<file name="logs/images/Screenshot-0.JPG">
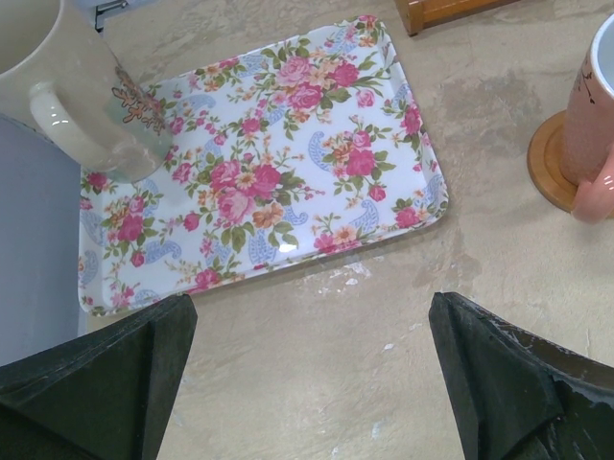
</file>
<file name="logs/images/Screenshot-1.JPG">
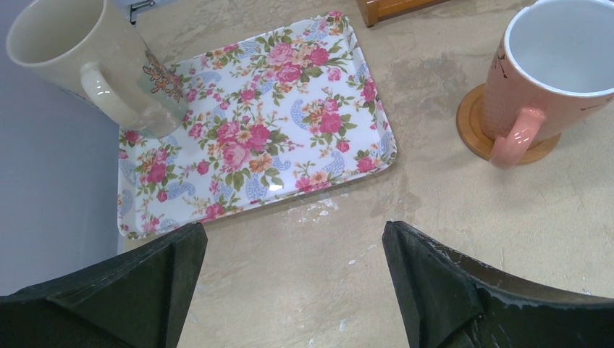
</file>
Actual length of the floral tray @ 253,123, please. 29.7 cm
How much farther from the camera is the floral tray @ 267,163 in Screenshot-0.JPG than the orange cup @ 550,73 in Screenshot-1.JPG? 9.7 cm
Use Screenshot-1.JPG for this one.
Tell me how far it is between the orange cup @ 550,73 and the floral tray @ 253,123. 27.8 cm
